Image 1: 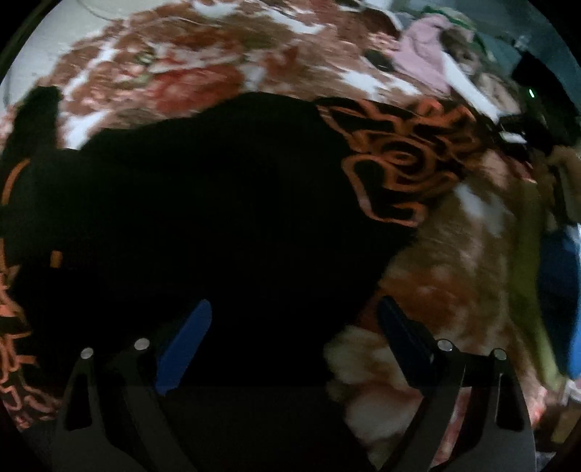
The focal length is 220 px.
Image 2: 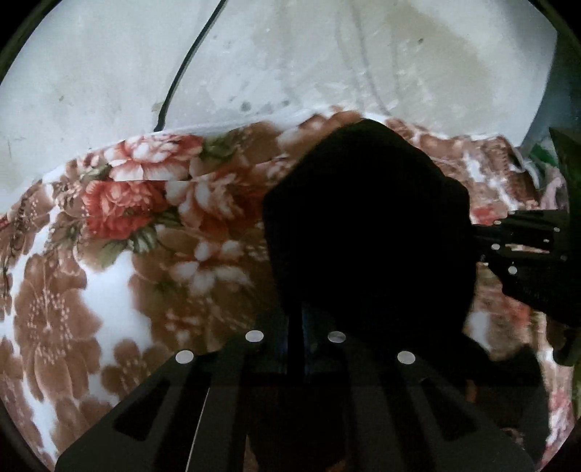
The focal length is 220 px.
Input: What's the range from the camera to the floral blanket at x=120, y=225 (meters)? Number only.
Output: 0.213
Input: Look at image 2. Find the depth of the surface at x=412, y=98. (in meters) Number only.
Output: 0.372
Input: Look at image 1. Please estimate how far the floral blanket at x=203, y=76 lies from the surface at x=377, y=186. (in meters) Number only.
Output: 0.284
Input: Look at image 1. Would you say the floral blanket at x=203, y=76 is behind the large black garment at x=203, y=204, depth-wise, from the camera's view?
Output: yes
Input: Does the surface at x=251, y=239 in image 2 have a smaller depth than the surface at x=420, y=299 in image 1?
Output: no
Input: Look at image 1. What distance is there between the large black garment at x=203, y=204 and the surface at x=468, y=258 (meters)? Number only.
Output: 0.288
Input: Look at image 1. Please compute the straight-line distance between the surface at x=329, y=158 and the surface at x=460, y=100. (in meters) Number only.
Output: 0.556
